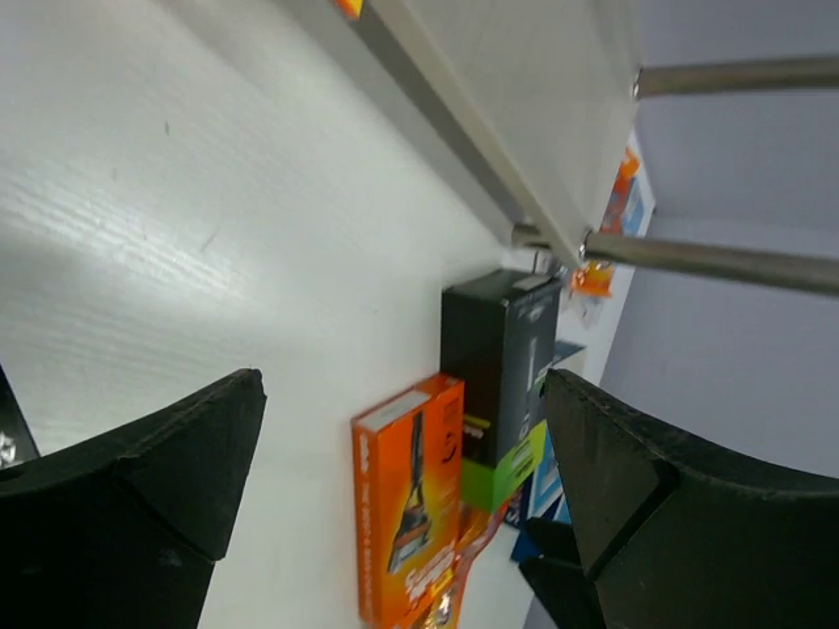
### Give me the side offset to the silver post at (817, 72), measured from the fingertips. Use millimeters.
293 millimeters right

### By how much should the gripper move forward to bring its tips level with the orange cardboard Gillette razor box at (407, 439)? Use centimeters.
7.4 centimeters

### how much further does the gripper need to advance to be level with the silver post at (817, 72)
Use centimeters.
29.1 centimeters

